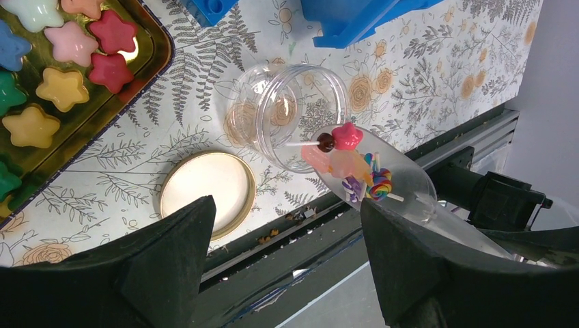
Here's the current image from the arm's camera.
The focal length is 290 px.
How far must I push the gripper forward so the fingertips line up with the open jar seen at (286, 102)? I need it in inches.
Approx. 5.7 inches.
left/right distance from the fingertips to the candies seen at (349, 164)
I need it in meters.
0.048 meters right.
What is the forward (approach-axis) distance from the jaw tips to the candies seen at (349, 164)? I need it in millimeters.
Approx. 67 millimeters.
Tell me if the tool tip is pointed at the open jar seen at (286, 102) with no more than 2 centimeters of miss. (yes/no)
No.
